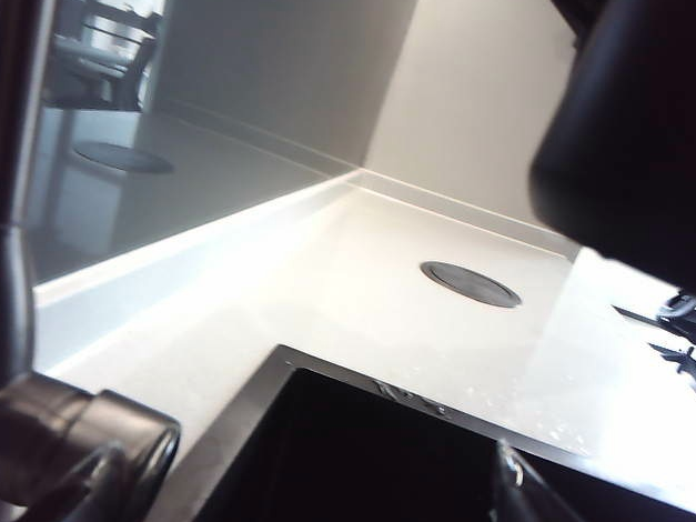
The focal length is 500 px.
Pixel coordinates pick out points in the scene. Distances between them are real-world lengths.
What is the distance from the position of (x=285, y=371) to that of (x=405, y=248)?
535 millimetres

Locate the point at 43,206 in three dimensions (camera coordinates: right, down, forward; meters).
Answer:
(-0.177, -0.032, 0.299)

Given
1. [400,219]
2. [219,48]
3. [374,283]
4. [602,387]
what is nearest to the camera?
[219,48]

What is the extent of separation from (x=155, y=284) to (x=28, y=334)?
0.253m

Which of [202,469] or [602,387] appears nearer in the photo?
[202,469]

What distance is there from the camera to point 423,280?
738 millimetres

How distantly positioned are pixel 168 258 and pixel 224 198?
0.161 meters

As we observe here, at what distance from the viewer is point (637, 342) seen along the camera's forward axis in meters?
0.763

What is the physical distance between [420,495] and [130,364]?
9.49 inches

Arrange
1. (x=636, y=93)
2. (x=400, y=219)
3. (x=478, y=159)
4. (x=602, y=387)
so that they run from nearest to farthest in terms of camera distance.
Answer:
(x=636, y=93) → (x=602, y=387) → (x=400, y=219) → (x=478, y=159)

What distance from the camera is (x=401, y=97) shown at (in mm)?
1255

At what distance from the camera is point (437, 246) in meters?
0.975

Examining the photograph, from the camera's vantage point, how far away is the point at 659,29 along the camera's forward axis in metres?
0.082

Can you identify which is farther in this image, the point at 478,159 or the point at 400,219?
the point at 478,159

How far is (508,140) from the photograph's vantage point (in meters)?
1.218

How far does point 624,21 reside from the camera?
0.289ft

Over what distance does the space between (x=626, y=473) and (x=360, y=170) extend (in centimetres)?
98.4

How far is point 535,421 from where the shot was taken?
43.6 cm

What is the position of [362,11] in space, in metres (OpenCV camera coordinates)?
(0.024, -0.420, 0.852)

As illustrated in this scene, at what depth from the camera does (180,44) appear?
389mm

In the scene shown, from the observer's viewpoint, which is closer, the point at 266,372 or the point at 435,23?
the point at 266,372

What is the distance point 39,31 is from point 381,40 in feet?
3.262

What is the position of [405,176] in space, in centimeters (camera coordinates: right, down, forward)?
(14.9, -21.9, 129.2)
